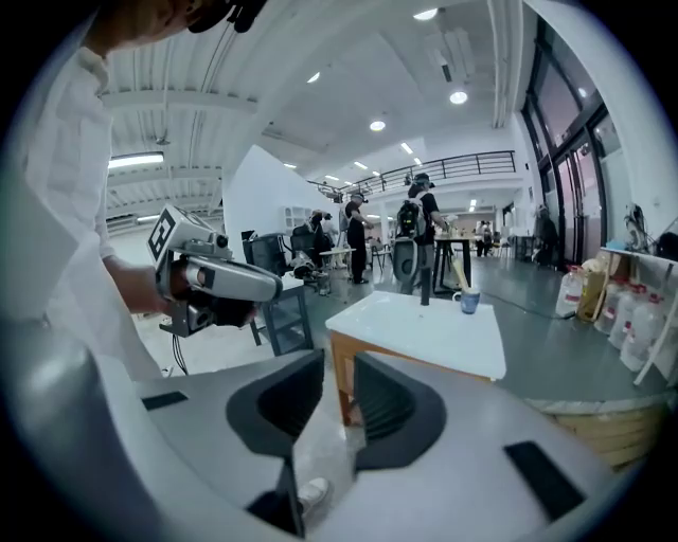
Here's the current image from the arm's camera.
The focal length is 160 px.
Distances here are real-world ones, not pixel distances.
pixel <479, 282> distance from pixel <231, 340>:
3.9 m
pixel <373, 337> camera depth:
0.5 m
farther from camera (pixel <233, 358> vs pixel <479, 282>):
pixel <479, 282>
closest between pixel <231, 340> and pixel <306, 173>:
pixel <231, 340>
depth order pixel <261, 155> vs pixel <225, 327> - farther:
pixel <261, 155>
